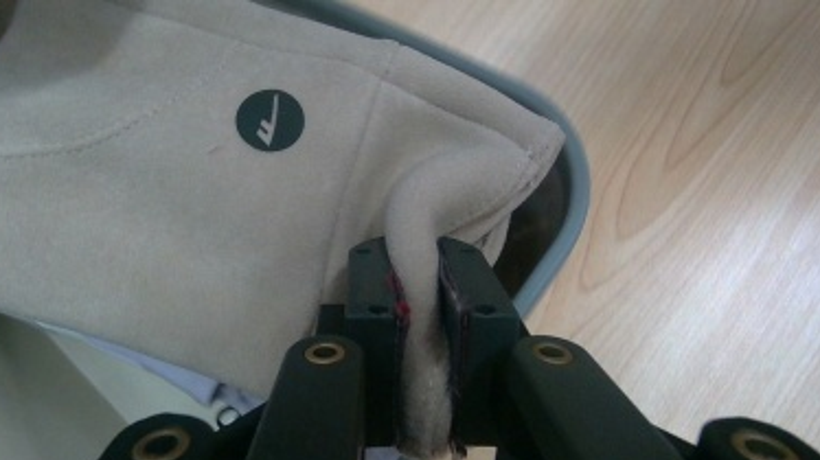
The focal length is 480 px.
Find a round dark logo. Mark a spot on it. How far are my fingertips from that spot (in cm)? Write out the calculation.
Where the fingertips would meet: pixel (406, 294), depth ≈ 11.4 cm
Round dark logo: pixel (270, 115), depth ≈ 13.1 cm
Forward = object depth - fingertip depth = 13.1 - 11.4 = 1.7 cm
Right of the fingertips ≈ -3.6 cm
Down from the fingertips ≈ -4.8 cm
Straight-line distance = √(forward² + right² + down²) = √(1.7² + (-3.6)² + (-4.8)²) = 6.2 cm
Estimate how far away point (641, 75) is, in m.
0.224
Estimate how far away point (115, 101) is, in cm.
13.6
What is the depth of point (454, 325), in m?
0.081
